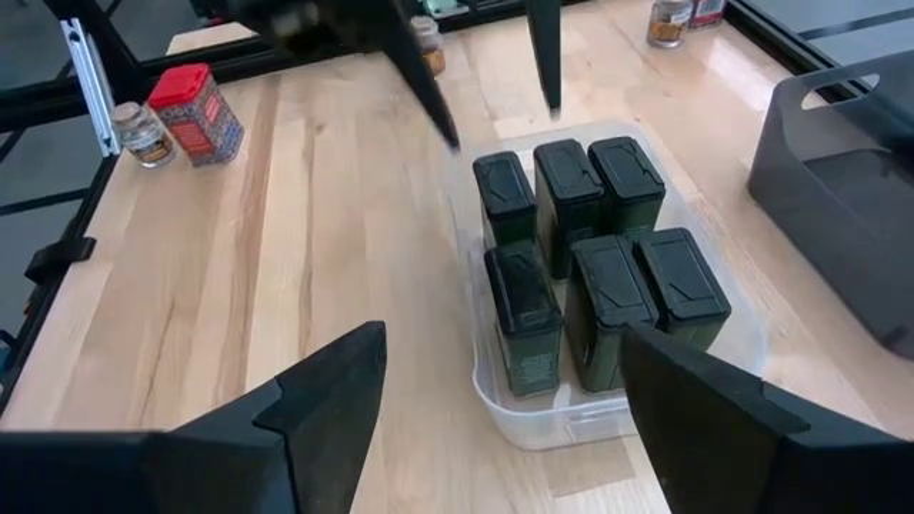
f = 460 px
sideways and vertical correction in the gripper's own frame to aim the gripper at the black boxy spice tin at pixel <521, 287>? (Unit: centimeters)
The alignment correction needed for the black boxy spice tin at pixel <521, 287> in gripper coordinates is 2.2 cm to the right and 4.3 cm down.

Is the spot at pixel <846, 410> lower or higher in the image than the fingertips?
In the image, the spot at pixel <846, 410> appears lower than the fingertips.

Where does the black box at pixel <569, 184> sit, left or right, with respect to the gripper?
Right!

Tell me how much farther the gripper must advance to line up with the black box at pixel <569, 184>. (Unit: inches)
Looks like 7.3 in.

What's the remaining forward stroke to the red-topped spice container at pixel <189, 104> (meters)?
0.358 m more.

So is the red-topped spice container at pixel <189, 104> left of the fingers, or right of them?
For the red-topped spice container at pixel <189, 104>, it's left.

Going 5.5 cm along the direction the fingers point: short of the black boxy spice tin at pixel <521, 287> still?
Yes.

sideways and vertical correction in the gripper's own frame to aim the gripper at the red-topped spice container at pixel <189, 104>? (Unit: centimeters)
The sideways and vertical offset from the gripper's axis to the red-topped spice container at pixel <189, 104> is 26.5 cm to the left and 3.9 cm up.

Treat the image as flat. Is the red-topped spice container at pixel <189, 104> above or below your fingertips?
The red-topped spice container at pixel <189, 104> appears above the fingertips in the image.

